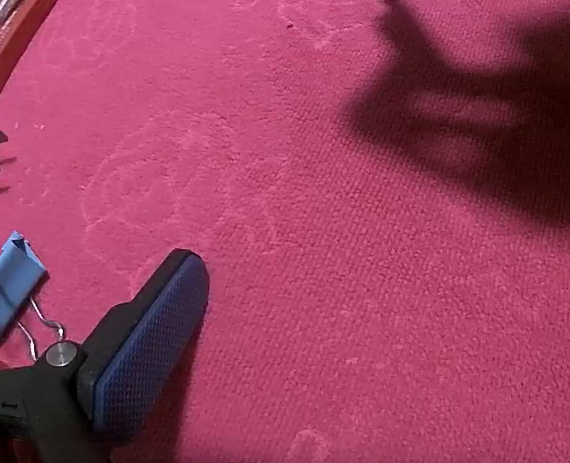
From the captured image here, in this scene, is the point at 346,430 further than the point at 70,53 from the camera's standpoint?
No

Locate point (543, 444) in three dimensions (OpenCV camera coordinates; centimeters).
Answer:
(5.7, 5.5, 9.2)

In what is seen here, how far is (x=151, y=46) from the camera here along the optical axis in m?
0.171

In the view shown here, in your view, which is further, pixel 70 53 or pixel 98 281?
pixel 70 53

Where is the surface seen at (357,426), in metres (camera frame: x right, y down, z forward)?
(0.015, 0.047, 0.105)

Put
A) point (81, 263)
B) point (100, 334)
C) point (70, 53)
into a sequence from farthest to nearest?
point (70, 53)
point (81, 263)
point (100, 334)

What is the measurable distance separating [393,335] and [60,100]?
151 mm

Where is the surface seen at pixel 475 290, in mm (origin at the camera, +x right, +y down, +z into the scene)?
(47, 16, 111)

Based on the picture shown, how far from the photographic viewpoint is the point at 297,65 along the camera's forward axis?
5.98 inches

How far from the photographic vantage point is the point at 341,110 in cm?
14.1

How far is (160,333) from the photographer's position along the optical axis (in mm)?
99

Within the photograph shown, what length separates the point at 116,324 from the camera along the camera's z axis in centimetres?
9.3

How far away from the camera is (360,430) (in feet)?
0.342

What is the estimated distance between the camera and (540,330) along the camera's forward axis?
0.337 ft

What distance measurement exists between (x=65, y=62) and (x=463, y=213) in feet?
0.557

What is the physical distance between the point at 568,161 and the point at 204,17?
14.5cm

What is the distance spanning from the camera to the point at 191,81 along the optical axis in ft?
0.518

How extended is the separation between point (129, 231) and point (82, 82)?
0.075m

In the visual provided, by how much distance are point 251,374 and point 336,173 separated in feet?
0.199

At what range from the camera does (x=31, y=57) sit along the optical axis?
0.612ft

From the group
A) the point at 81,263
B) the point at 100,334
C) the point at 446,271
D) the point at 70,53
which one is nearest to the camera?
the point at 100,334

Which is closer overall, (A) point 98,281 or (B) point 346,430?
(B) point 346,430

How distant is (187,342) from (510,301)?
0.274ft
